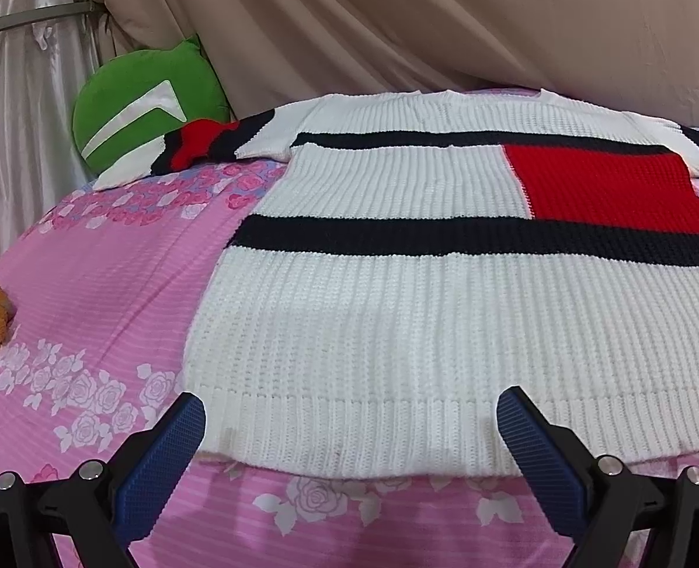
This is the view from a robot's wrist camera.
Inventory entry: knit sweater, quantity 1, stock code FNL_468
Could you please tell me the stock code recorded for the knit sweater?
The stock code recorded for the knit sweater is FNL_468.

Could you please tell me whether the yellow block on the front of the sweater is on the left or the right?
The block is red, on the right.

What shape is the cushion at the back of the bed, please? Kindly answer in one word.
Round

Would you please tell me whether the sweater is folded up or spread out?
The sweater is spread out flat on the bed.

Depth of pixel (524, 497) from the viewer? Use cm.
11.7 cm.

